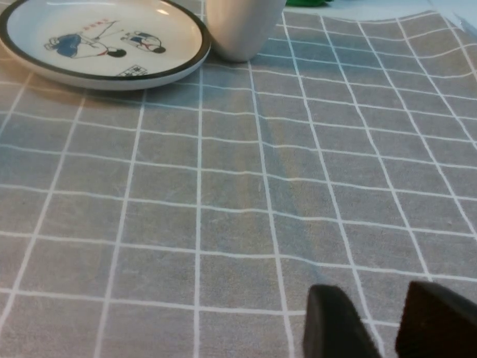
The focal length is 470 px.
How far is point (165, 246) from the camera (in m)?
0.291
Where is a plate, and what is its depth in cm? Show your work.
Pixel: (100, 44)
Edge pixels: (3, 45), (210, 45)
Apparent size = 210 - 3 = 207 px
Actual size ≈ 18.1 cm
Distance = focal length * actual size / apparent size = 470 * 18.1 / 207 = 41.1 cm
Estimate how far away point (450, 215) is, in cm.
35.1
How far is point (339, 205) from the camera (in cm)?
34.2
